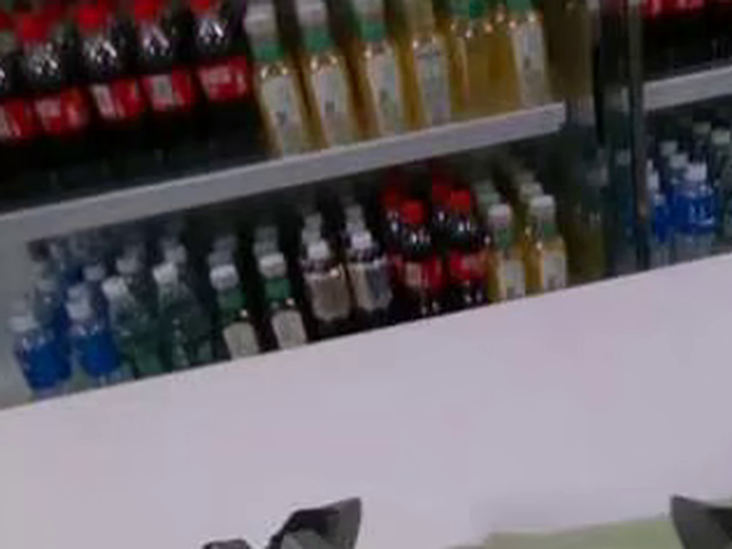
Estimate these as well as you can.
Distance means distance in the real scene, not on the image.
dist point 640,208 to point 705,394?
~829 millimeters.

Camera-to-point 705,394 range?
~350 millimeters.

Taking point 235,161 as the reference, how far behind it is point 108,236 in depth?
~230 millimeters.

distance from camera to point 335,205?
~1361 millimeters.

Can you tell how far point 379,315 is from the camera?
~1244 millimeters.

